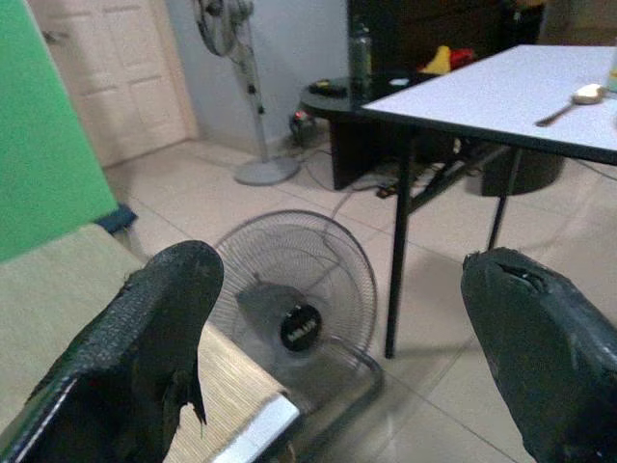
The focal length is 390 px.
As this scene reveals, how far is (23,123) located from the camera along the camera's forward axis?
15.45 inches

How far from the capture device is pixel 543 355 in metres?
0.07

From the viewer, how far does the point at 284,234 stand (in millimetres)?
796

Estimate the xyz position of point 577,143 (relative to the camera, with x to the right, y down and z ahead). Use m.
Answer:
(0.325, -0.107, 0.482)

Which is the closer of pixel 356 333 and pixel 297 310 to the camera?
pixel 297 310

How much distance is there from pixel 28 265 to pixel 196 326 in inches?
16.62

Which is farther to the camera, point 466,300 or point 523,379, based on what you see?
point 466,300

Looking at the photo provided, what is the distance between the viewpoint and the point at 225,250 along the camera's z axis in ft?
2.39

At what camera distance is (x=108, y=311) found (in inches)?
2.62

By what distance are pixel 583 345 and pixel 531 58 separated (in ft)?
3.31

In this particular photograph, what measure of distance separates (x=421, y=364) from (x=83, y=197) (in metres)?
0.86

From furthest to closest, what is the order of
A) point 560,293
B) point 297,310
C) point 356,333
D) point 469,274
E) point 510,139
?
point 356,333, point 297,310, point 510,139, point 469,274, point 560,293

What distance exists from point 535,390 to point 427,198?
29.46 inches

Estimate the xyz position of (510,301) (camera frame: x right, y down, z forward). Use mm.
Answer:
(40, 14, 79)

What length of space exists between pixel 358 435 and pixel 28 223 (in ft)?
2.54

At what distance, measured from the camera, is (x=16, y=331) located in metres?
0.33

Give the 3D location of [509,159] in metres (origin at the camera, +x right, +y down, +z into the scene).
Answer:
(0.505, -0.183, 1.012)

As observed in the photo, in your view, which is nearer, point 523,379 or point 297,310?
point 523,379

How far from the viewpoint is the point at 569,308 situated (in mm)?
67

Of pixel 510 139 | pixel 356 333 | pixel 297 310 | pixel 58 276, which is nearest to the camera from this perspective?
pixel 58 276

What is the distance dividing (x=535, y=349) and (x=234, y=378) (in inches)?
8.78

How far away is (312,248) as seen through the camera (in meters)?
0.83

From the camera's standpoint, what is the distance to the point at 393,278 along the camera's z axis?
2.868 ft
